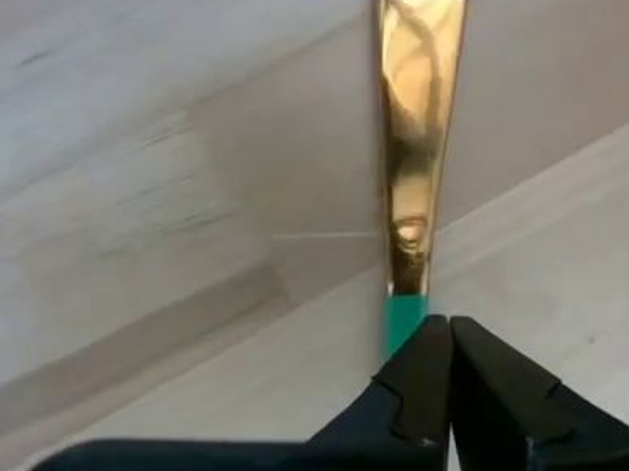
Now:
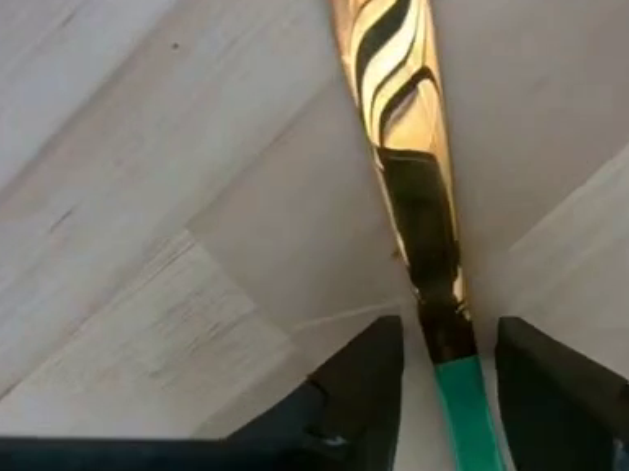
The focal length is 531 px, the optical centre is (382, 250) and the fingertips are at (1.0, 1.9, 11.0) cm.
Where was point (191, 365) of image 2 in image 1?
[153, 253]
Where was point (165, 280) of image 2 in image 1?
[148, 158]
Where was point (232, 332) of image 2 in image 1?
[207, 228]
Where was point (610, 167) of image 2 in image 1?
[568, 162]
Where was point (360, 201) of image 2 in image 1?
[353, 141]
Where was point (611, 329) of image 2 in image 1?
[525, 293]
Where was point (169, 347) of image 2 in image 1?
[133, 228]
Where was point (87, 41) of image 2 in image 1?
out of view
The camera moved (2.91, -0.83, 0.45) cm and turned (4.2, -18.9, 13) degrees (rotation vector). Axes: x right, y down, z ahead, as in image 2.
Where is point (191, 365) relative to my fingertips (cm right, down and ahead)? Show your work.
Same point in image 1: (153, 253)
Lens distortion: small
Corrected for the turn = (153, 253) rotated by (-4.2, 18.9, -13) degrees = (349, 319)
Disparity in x = 349 - 191 = 158 px
Pixels from centre = 349 - 382 = -33 px
Depth = (focal length * move right - pixels from centre * move ahead) / disparity = (531 * 2.91 - (-33) * 0.45) / 158 = (1545.21 - (-14.85)) / 158 = 1560.06 / 158 = 9.9 cm
Right of the camera = (x - centre x) * depth / focal length = (191 - 382) * 9.9 / 531 = -3.6 cm
Down from the camera = (y - centre y) * depth / focal length = (365 - 250) * 9.9 / 531 = 2.1 cm
Offset = (right, down, depth) - fingertips = (-3.6, 2.1, 9.9) - (1.0, 1.9, 11.0) = (-4.6, 0.2, -1.1) cm
Would the fingertips close on that exact spot? maybe
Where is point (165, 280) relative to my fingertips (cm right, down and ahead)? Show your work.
Same point in image 1: (148, 158)
Lens distortion: small
Corrected for the turn = (148, 158) rotated by (-4.2, 18.9, -13) degrees = (327, 235)
Disparity in x = 327 - 165 = 162 px
Pixels from centre = 327 - 382 = -55 px
Depth = (focal length * move right - pixels from centre * move ahead) / disparity = (531 * 2.91 - (-55) * 0.45) / 162 = (1545.21 - (-24.75)) / 162 = 1569.96 / 162 = 9.7 cm
Right of the camera = (x - centre x) * depth / focal length = (165 - 382) * 9.7 / 531 = -4.0 cm
Down from the camera = (y - centre y) * depth / focal length = (280 - 250) * 9.7 / 531 = 0.5 cm
Offset = (right, down, depth) - fingertips = (-4.0, 0.5, 9.7) - (1.0, 1.9, 11.0) = (-5.0, -1.4, -1.3) cm
Would the fingertips close on that exact spot? maybe
